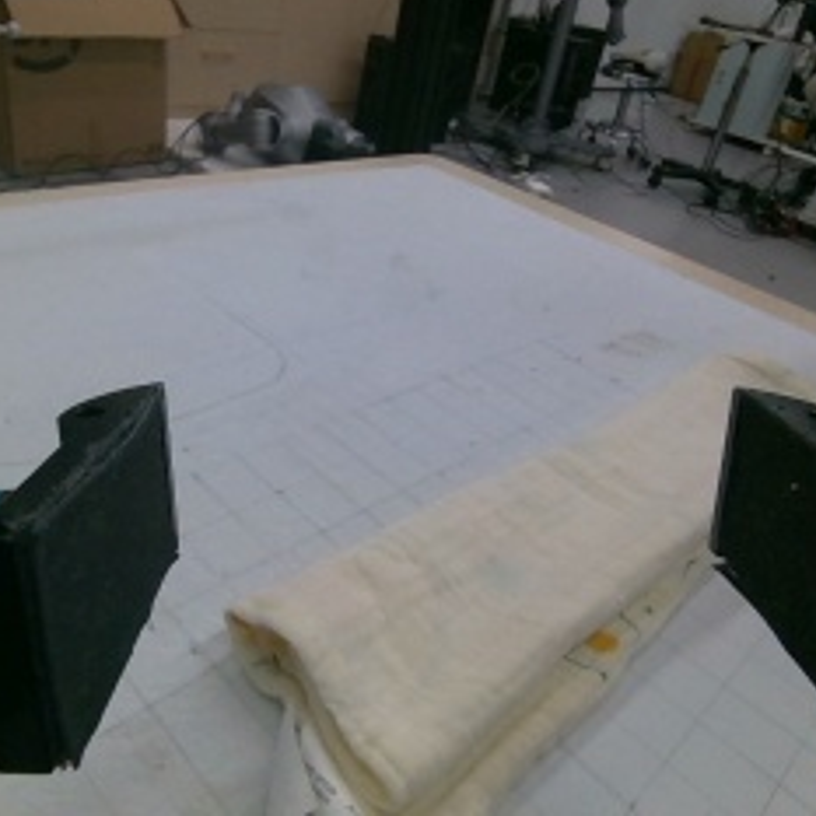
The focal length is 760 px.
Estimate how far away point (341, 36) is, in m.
3.393
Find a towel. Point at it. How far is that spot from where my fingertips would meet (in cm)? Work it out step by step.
Where the fingertips would meet: at (436, 446), depth ≈ 11.4 cm
Towel: at (436, 649), depth ≈ 20.4 cm
Ahead = object depth - fingertip depth = 20.4 - 11.4 = 9.0 cm
Right of the fingertips ≈ 0.8 cm
Down from the fingertips ≈ 6.1 cm
Total distance = sqrt(ahead^2 + right^2 + down^2) = sqrt(9.0^2 + 0.8^2 + 6.1^2) = 10.9 cm
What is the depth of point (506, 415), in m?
0.339
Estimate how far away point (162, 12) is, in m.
2.318
